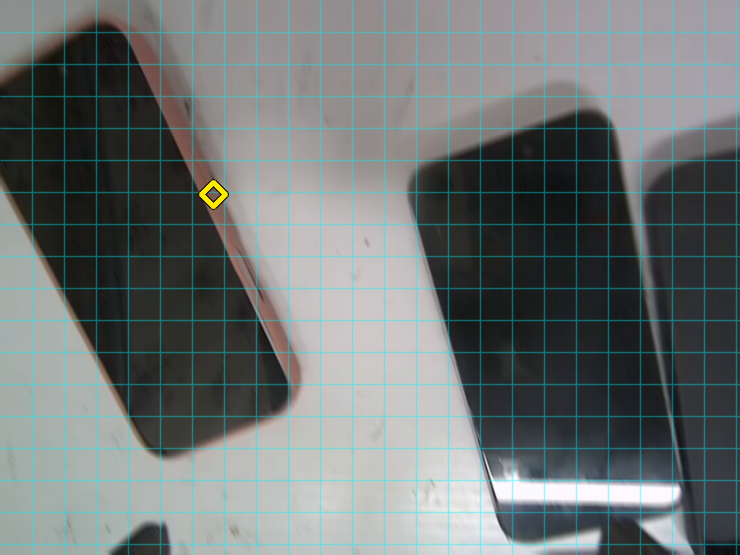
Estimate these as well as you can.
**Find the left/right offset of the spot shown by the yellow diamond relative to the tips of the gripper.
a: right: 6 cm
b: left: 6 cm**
b

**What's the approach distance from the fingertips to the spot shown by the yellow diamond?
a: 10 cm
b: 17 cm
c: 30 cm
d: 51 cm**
a

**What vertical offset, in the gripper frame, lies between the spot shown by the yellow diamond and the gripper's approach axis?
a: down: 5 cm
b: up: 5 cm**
b

